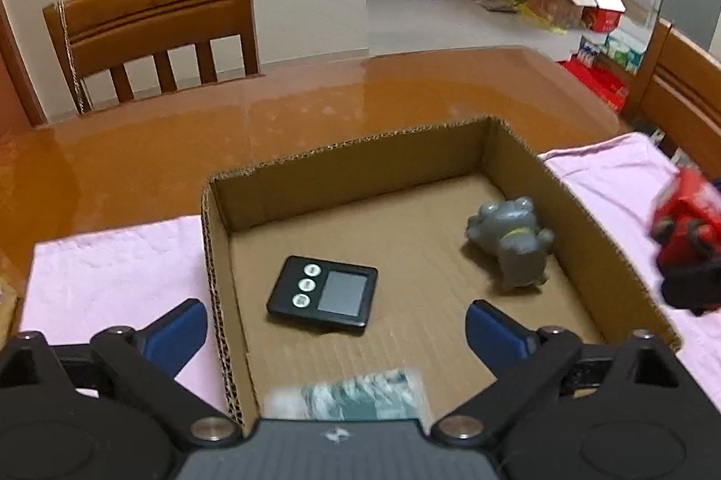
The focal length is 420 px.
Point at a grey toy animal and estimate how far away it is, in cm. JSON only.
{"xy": [503, 228], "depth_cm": 27.7}
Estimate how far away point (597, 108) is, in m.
0.485
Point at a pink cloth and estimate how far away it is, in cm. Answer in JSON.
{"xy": [91, 282], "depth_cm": 31.2}
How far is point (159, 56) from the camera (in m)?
0.700
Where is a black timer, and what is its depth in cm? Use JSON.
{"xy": [324, 292], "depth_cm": 27.9}
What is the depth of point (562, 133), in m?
0.443
